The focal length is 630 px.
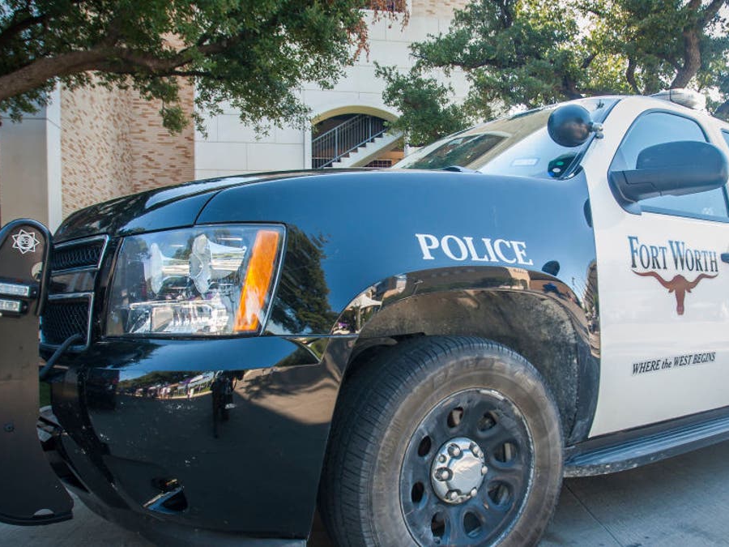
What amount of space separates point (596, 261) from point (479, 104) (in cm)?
1252

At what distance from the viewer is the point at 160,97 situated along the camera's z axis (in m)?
10.1

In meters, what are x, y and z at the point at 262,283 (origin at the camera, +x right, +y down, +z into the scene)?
(-0.28, 0.03, 1.80)

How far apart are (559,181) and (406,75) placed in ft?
43.3

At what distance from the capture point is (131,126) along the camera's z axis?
2002 centimetres

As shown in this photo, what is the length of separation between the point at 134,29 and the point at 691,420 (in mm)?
7414

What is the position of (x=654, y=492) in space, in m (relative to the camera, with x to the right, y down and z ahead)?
(1.53, 1.15, 3.25)

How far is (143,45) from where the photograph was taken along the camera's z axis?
8.30 meters

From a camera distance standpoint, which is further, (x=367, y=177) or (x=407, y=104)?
(x=407, y=104)

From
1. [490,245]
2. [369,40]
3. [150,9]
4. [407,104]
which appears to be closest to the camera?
[490,245]

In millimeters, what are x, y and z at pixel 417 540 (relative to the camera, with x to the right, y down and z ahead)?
(169, 846, 1997)

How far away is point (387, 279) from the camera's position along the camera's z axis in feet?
6.26

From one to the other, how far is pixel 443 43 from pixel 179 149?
971 centimetres

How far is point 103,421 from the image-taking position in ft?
5.83

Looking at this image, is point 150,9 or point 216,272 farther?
point 150,9

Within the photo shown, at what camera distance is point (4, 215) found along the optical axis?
12692 millimetres

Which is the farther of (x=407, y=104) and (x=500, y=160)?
(x=407, y=104)

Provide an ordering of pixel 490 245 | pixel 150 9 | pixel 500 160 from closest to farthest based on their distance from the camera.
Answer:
pixel 490 245 → pixel 500 160 → pixel 150 9

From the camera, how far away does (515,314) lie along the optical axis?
2413 millimetres

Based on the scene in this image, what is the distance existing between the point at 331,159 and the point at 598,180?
19528 millimetres

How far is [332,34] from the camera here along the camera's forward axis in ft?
29.0

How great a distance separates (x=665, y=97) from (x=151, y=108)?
18904 millimetres

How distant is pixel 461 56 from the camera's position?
565 inches
